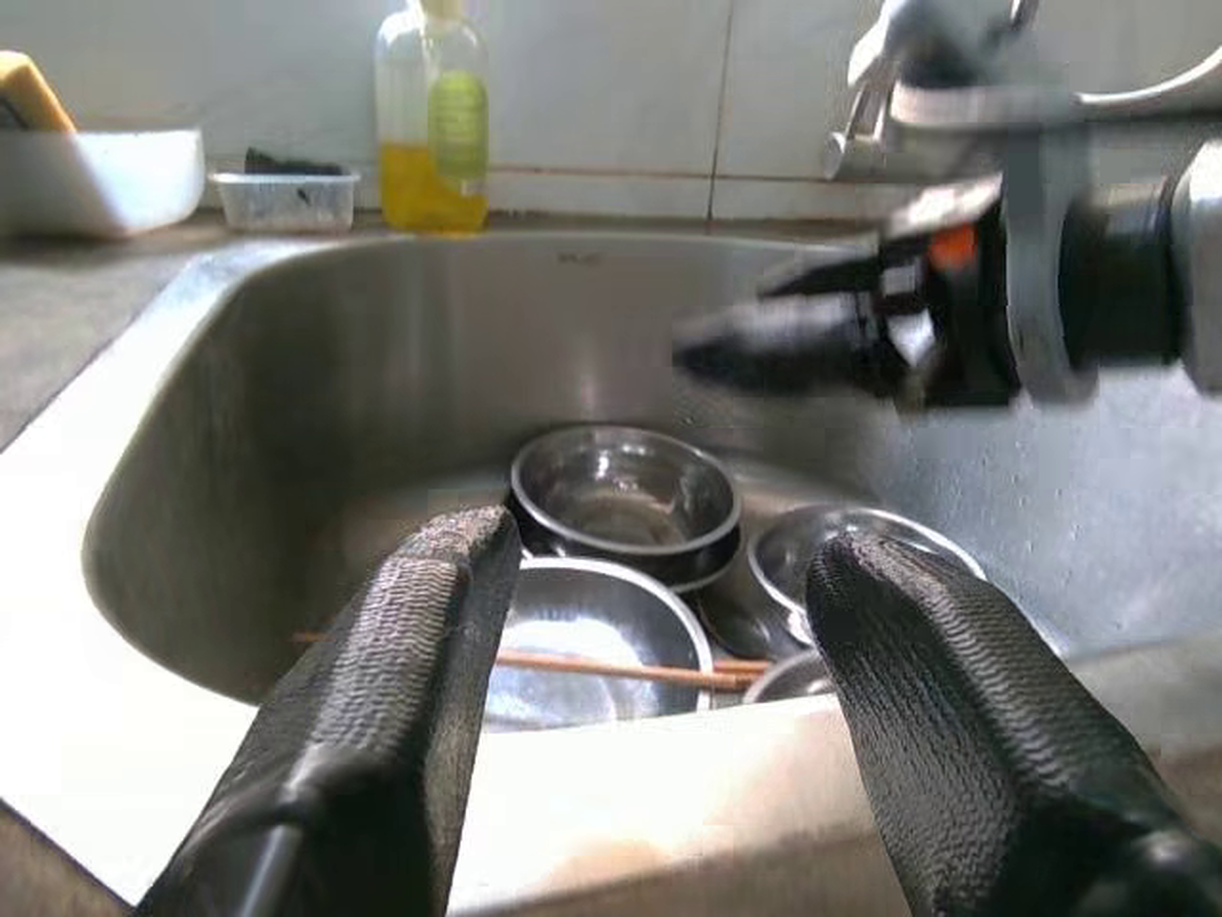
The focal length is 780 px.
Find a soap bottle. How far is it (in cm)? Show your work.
Position in the image: (430, 62)
Opposite edges: (376, 119), (487, 114)
Apparent size = sqrt((487 - 376)^2 + (119 - 114)^2) = 111 px
Real size: about 7.0 cm
Distance = focal length * real size / apparent size = 780 * 7.0 / 111 = 49.2 cm
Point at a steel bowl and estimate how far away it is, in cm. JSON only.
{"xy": [634, 497], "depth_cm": 58.5}
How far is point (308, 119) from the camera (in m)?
0.520
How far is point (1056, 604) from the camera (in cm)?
44.2
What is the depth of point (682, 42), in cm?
57.0
